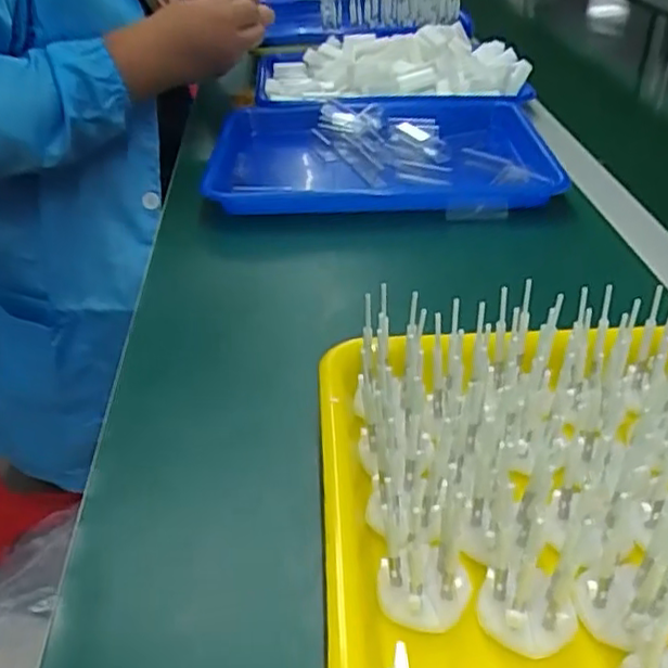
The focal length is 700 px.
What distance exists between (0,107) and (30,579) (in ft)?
1.454

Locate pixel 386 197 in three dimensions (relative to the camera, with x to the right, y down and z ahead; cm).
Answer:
(4.7, -12.2, 62.6)

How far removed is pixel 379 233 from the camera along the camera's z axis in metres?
0.598

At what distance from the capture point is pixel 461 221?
2.058ft

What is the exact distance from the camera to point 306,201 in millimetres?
624

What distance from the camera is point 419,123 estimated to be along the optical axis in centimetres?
76.9

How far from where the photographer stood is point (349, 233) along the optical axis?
609 millimetres

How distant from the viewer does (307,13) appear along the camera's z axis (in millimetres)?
1239

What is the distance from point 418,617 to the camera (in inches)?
11.13

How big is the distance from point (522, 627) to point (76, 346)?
748mm

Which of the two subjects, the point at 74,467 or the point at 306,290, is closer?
the point at 306,290

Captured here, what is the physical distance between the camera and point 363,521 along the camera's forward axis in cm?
33.0

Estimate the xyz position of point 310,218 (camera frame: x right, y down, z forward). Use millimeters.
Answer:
(-21, -104, 632)

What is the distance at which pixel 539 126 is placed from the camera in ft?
2.691

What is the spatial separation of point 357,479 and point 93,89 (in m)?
0.544

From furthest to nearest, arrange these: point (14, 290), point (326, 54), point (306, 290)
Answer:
point (326, 54)
point (14, 290)
point (306, 290)

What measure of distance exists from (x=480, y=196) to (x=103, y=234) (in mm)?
461

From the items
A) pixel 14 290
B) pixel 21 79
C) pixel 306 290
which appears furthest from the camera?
pixel 14 290

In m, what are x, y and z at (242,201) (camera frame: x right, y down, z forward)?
(-0.082, -0.119, 0.629)

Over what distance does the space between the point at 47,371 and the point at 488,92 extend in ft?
2.170

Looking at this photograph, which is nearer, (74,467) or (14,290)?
(14,290)

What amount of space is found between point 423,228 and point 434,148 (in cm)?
18.6

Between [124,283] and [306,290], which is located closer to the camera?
[306,290]
